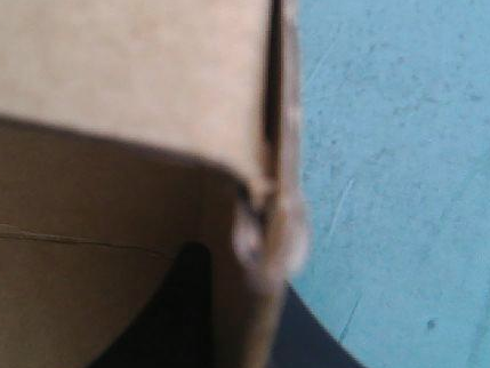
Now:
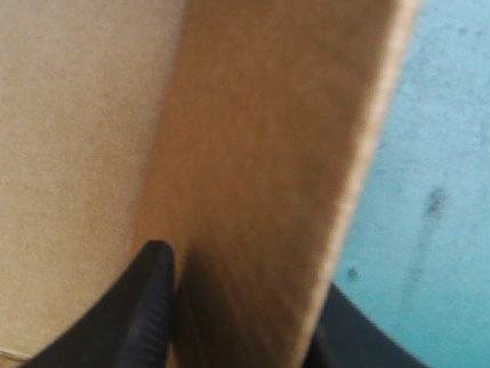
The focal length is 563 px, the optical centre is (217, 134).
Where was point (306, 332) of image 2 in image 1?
on the gripper
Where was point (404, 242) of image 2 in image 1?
[474, 302]
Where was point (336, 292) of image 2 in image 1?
on the gripper
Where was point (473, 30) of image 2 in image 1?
out of view
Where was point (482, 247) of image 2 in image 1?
out of view
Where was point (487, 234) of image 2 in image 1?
out of view
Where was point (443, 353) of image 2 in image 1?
out of view
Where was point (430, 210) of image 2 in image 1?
out of view
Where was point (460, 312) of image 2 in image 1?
out of view
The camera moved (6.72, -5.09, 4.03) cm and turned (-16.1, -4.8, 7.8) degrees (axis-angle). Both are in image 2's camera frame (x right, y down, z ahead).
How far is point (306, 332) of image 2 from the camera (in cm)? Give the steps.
Same point in image 1: it moves with the camera, so can't triangulate
Estimated depth ≈ 8.1 cm
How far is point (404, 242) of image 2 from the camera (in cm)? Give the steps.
Same point in image 1: (474, 302)
Lens distortion: small
Corrected for the turn = (474, 302) rotated by (16.1, 4.8, -7.8) degrees = (533, 104)
Disparity in y = 104 − 242 = -138 px
Pixels from centre = 104 − 134 = -30 px
Depth = (focal length × move down − pixels from centre × move ahead) ÷ disparity = (563 × (-5.09) − (-30) × 4.03) ÷ (-138) = (-2865.67 − (-120.9)) ÷ (-138) = -2744.77 ÷ (-138) = 19.9 cm
